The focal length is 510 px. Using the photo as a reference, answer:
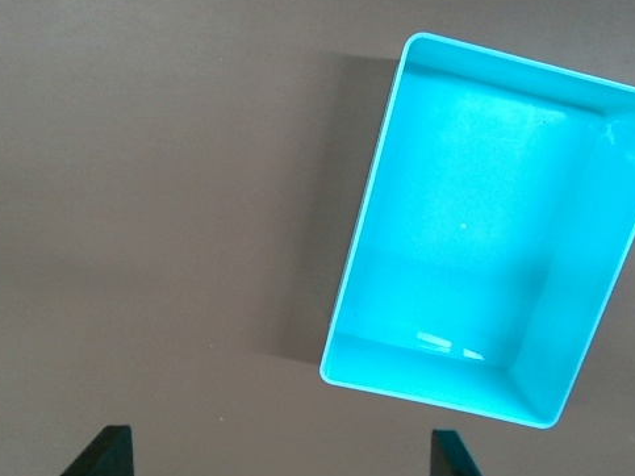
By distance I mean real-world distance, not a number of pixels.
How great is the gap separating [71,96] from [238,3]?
0.196 m

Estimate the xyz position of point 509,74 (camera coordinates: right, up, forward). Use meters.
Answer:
(0.174, 0.148, 0.463)

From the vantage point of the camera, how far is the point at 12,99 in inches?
20.75

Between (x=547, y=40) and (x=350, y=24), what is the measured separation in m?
0.197

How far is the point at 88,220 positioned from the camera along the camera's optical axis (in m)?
0.554

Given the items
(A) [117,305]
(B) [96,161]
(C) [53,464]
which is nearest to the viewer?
(B) [96,161]

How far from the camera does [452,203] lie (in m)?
0.544

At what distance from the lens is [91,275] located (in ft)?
1.865

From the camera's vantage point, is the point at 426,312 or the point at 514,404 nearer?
the point at 514,404

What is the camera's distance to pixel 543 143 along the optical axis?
1.736 ft

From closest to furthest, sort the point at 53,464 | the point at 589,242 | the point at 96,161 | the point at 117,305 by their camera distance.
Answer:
1. the point at 589,242
2. the point at 96,161
3. the point at 117,305
4. the point at 53,464

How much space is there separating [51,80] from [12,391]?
0.367 metres

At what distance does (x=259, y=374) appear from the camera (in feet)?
1.946

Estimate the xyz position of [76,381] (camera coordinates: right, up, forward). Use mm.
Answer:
(-287, -172, 599)

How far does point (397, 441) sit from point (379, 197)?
0.984 ft

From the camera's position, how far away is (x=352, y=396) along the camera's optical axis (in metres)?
0.598

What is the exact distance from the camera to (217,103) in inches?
20.68

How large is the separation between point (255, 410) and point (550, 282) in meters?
0.369

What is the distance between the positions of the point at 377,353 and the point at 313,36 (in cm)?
33.7

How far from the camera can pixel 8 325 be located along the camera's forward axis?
58.3 cm

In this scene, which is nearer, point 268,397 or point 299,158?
point 299,158

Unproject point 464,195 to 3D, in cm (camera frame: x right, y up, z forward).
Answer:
(15.7, 4.5, 54.2)
